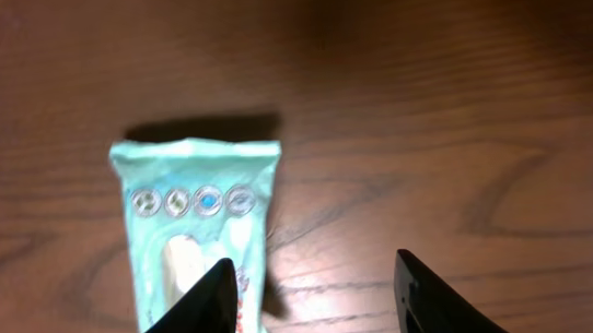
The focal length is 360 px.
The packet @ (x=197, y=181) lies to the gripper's left.
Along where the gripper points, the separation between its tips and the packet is 85 millimeters.
